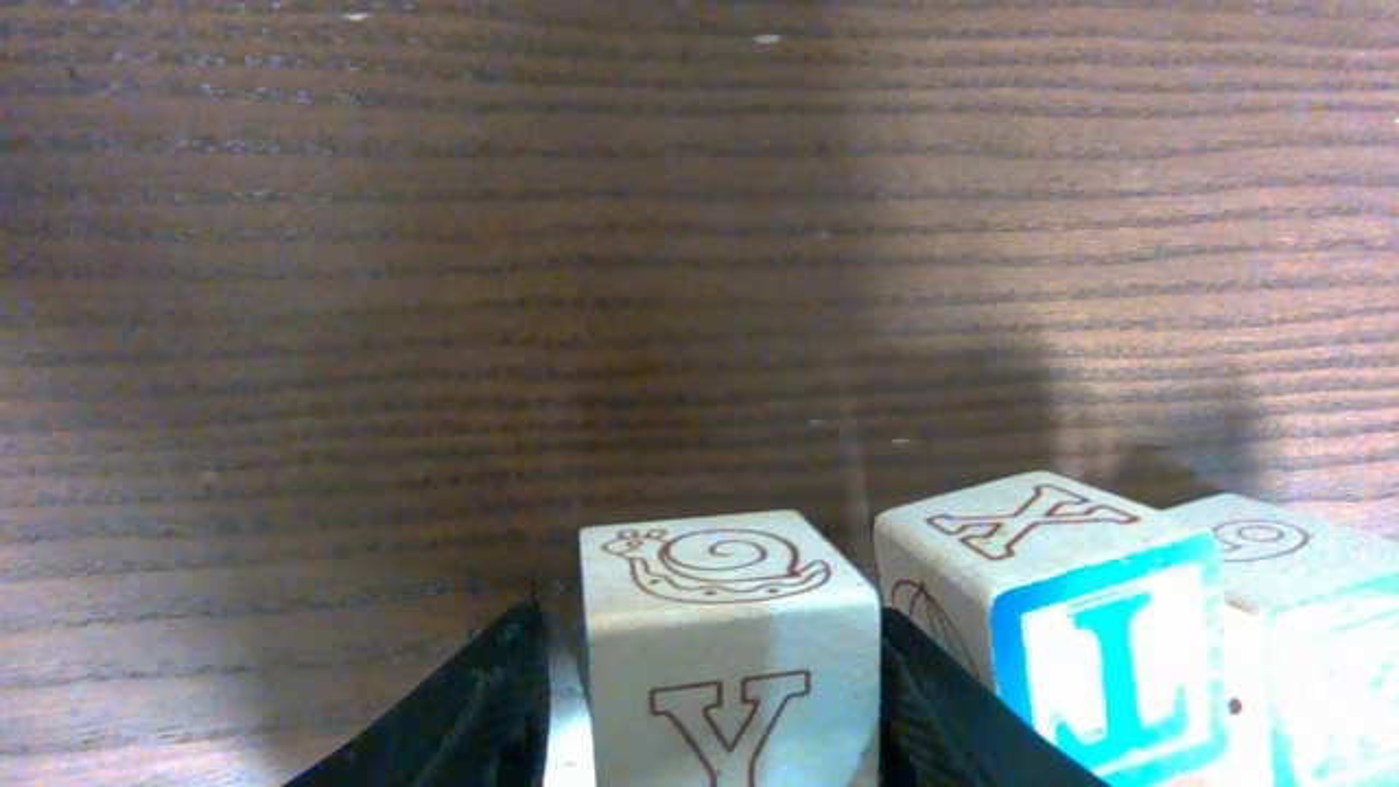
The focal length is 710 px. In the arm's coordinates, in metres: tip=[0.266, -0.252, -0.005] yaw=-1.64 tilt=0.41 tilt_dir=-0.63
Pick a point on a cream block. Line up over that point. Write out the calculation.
Cream block: at (729, 654)
Spot straight below the gripper: (697, 644)
Error right in the picture ≈ -0.002 m
Error up in the picture ≈ 0.009 m
Picture right, in the arm's axes = (cos(yaw), sin(yaw)) = (cos(-1.64), sin(-1.64)) = (-0.069, -0.998)
Picture up, in the arm's axes = (-sin(yaw), cos(yaw)) = (0.998, -0.069)
Move = error right × picture right + error up × picture up = -0.002 × (-0.069, -0.998) + 0.009 × (0.998, -0.069) = (0.009, 0.001) m
New position = tip + move = (0.266, -0.252) + (0.009, 0.001) = (0.275, -0.251) m
Distance to move = √(0.009² + 0.001²) = 0.009 m
Lined up to begin with (within 0.02 m)? 0.009 < 0.02, so yes
